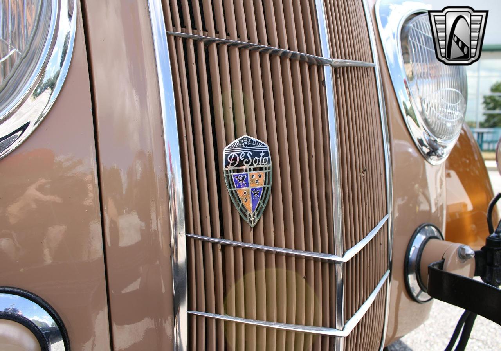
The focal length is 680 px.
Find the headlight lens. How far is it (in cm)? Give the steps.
Pixel: (433, 82)
Edges: (411, 18), (454, 141)
Span in the image = √((454 - 411)² + (141 - 18)²) = 130 px
True span ≈ 21.3 cm
Depth = focal length · true span / span in the image = 680 · 21.3 / 130 = 111.4 cm
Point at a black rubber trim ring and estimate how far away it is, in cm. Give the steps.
Pixel: (418, 261)
Edges: (411, 298), (424, 223)
Span in the image = √((424 - 411)² + (298 - 223)²) = 76 px
True span ≈ 12.1 cm
Depth = focal length · true span / span in the image = 680 · 12.1 / 76 = 108.3 cm
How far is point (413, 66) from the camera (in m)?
1.091
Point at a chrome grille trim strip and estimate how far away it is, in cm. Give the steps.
Pixel: (276, 51)
Edges: (166, 33), (372, 66)
Span in the image = √((372 - 166)² + (66 - 33)²) = 209 px
True span ≈ 26.9 cm
Depth = focal length · true span / span in the image = 680 · 26.9 / 209 = 87.5 cm
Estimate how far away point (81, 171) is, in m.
0.776
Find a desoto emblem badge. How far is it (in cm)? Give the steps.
Pixel: (248, 176)
Edges: (245, 136), (253, 226)
Span in the image = √((253 - 245)² + (226 - 136)²) = 90 px
True span ≈ 11.2 cm
Depth = focal length · true span / span in the image = 680 · 11.2 / 90 = 84.6 cm
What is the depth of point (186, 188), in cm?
81.4
